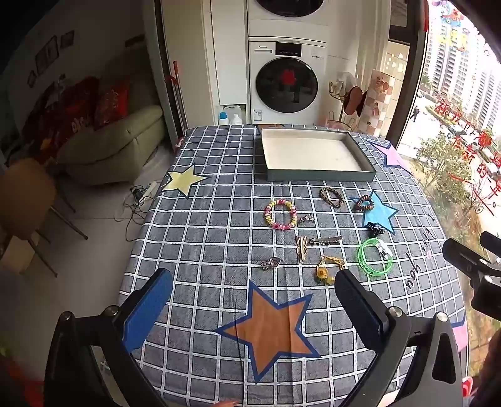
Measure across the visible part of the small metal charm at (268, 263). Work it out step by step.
True size ~ 3.6 cm
Edges: (261, 268), (280, 258)
Apparent size = sqrt((280 - 261)**2 + (268 - 258)**2) = 21 px
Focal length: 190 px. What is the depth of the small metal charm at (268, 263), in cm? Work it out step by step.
Distance = focal length * true size / apparent size = 190 * 3.6 / 21 = 32.6 cm
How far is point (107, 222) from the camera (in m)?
1.078
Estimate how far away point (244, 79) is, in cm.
128.2
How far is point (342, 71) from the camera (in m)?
1.110
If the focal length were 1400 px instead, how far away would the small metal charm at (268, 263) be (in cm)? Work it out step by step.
Distance = focal length * true size / apparent size = 1400 * 3.6 / 21 = 240.0 cm
